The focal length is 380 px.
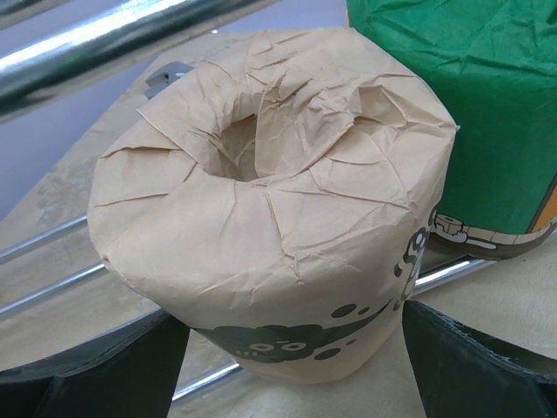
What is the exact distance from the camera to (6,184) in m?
0.407

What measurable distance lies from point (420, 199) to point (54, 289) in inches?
11.81

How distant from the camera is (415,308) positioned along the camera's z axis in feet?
0.427

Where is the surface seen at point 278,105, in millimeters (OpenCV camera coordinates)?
(0, -30, 112)

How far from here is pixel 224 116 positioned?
113mm

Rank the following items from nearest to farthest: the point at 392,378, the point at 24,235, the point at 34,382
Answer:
the point at 34,382, the point at 392,378, the point at 24,235

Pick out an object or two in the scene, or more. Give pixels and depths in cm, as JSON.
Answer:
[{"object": "tan-wrapped roll", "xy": [273, 218], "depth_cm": 9.2}, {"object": "green roll", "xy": [526, 104], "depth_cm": 10.8}]

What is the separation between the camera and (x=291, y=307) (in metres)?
0.095

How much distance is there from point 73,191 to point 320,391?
0.313m

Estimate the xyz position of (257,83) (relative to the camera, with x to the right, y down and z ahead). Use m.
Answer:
(-0.006, -0.038, 0.114)

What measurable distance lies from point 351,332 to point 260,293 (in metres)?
0.051

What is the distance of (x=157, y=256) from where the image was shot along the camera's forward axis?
94 millimetres

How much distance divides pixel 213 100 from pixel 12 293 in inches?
11.82

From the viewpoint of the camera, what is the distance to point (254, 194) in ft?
0.315

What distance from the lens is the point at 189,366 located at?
0.230m

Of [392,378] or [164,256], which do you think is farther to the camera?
[392,378]

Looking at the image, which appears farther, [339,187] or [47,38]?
[339,187]

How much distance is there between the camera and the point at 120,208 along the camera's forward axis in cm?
10.3
